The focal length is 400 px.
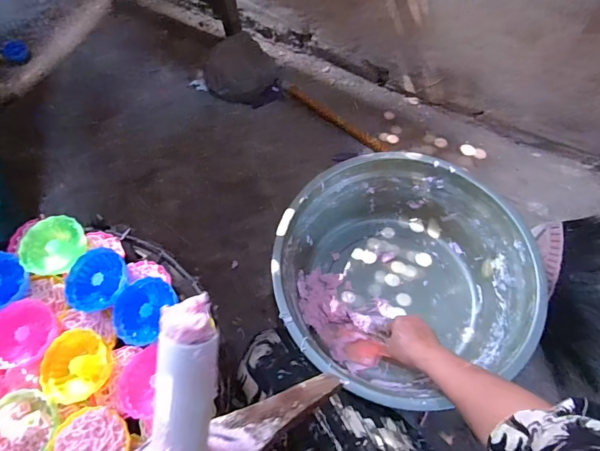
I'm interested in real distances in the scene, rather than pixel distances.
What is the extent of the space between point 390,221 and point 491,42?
388mm

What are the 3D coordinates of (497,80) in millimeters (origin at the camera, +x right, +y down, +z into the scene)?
(396, -292, 807)

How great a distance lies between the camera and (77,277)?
0.393m

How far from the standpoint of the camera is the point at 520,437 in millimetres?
363

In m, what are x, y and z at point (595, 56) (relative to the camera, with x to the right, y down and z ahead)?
(0.495, -0.283, 0.674)

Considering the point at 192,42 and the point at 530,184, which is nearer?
the point at 530,184

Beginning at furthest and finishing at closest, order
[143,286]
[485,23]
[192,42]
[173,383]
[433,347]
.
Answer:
[192,42] → [485,23] → [433,347] → [143,286] → [173,383]

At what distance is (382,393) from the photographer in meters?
0.570

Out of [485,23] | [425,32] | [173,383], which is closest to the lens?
[173,383]

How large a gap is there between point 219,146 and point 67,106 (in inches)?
16.67

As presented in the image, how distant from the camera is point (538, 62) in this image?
2.401 feet

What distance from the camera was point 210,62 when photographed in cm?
97.3

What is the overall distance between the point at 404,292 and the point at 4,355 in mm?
632

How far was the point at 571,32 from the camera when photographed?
0.658m

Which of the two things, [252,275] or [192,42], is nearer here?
[252,275]

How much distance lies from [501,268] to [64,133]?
3.276 ft

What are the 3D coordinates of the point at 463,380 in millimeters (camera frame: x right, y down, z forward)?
(194, 185, 478)

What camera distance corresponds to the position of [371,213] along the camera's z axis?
0.831 m

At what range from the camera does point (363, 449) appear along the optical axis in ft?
1.579

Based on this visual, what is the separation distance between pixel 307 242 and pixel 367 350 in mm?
226

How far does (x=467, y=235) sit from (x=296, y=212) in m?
0.339

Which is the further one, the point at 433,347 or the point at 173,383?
the point at 433,347

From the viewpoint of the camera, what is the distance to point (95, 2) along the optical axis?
1.183m
